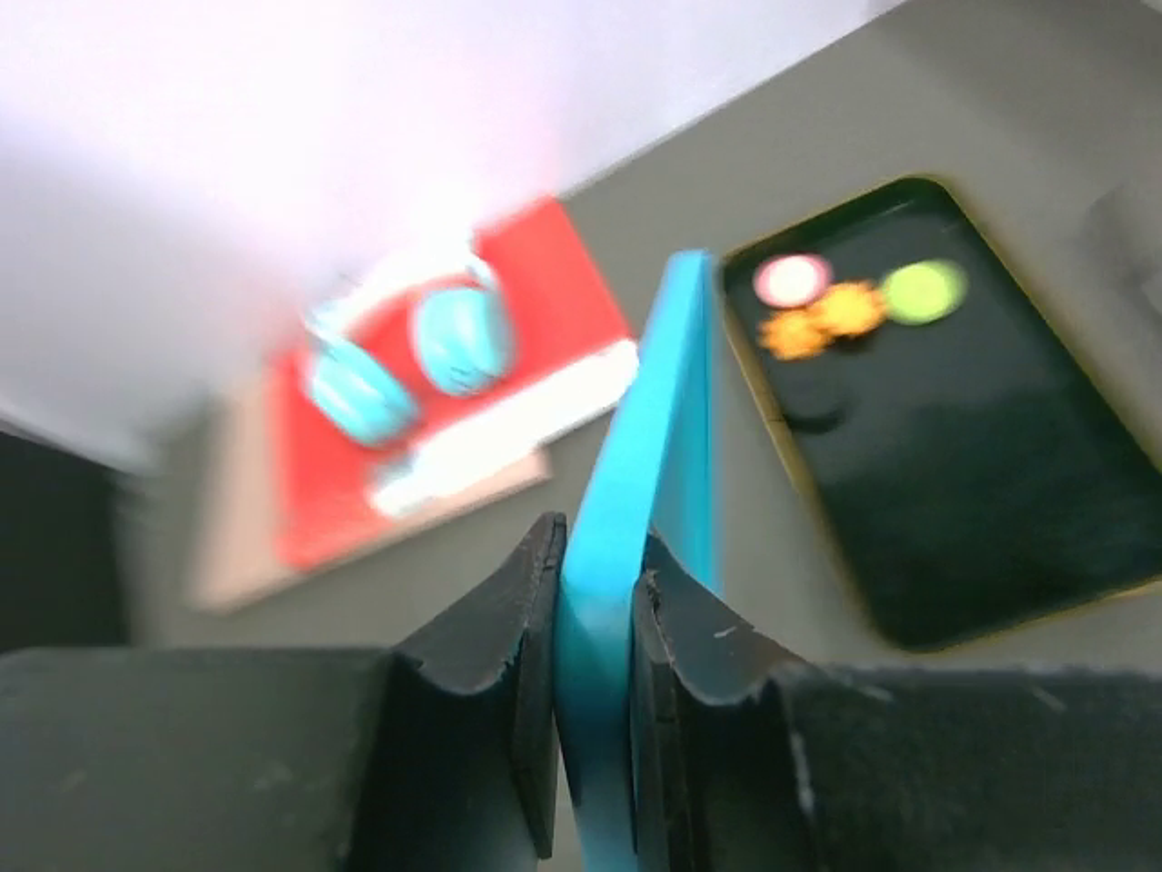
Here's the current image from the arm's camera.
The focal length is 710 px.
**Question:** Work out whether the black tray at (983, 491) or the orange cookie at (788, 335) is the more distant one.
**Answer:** orange cookie

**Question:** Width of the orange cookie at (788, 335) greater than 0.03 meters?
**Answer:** Yes

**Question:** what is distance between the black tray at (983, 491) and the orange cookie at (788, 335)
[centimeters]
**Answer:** 16.0

